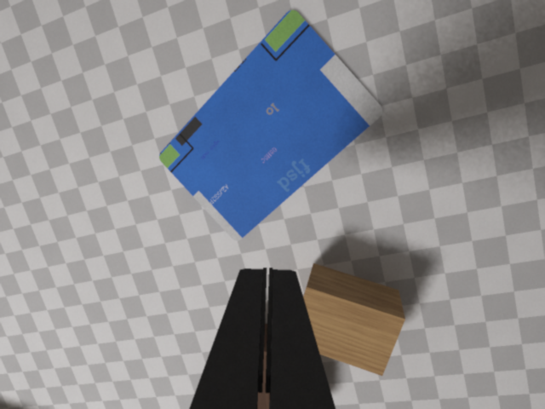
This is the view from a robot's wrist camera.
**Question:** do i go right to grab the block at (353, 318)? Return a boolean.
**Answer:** True

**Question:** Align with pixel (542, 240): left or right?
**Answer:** right

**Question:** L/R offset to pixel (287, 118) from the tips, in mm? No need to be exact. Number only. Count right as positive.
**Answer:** +7

